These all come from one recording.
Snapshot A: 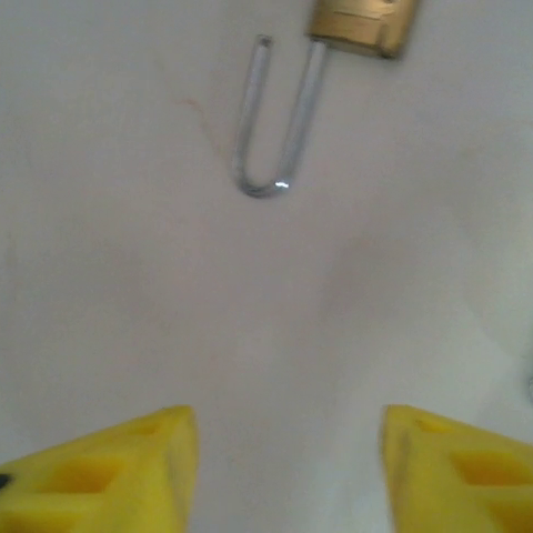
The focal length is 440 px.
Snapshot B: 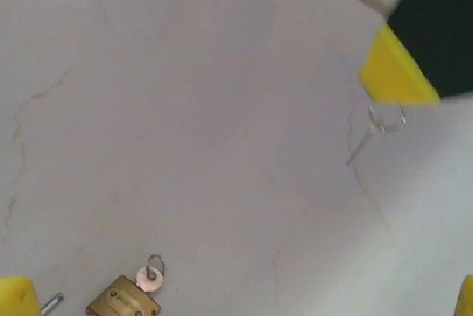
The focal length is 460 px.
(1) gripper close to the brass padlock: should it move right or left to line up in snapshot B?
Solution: left
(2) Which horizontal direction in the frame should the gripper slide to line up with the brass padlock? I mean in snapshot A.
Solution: right
